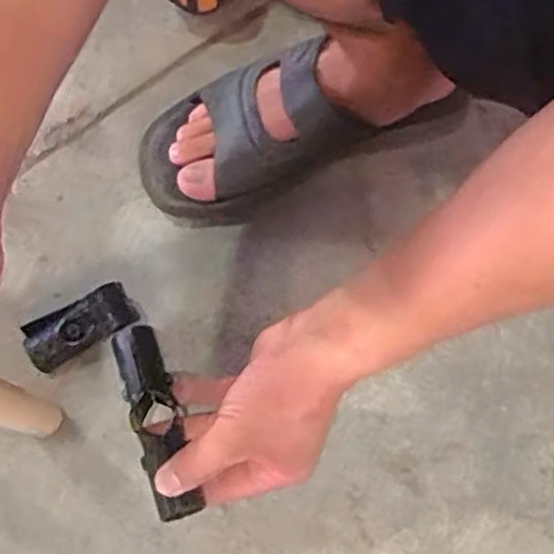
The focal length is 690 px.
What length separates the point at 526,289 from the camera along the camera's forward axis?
33.3cm

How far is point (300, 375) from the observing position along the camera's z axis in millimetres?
396

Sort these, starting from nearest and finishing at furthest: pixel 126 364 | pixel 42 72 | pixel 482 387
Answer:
1. pixel 42 72
2. pixel 126 364
3. pixel 482 387

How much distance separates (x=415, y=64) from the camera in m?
0.515

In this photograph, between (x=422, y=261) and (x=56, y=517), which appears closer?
(x=422, y=261)

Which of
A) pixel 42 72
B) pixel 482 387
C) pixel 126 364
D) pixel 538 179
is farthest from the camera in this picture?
pixel 482 387

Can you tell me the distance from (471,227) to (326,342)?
10.5cm

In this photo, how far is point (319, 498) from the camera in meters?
0.496

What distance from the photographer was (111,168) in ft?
1.959

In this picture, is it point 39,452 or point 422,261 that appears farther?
point 39,452

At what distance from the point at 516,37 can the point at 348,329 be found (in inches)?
7.08

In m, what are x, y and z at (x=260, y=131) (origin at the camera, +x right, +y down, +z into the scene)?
(-0.012, -0.115, 0.558)

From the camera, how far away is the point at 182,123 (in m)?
0.585

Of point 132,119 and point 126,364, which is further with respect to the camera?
point 132,119

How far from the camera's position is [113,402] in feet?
1.712

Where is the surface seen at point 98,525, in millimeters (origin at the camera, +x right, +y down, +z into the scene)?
(-127, 177, 485)

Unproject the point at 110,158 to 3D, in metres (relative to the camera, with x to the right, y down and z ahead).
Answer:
(-0.142, -0.100, 0.599)

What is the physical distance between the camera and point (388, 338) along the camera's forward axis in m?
0.371

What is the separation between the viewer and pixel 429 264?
1.181 feet

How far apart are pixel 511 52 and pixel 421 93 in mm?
178

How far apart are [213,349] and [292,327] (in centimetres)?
13.4

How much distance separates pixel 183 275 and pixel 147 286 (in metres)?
0.030

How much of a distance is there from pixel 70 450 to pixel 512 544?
0.332m
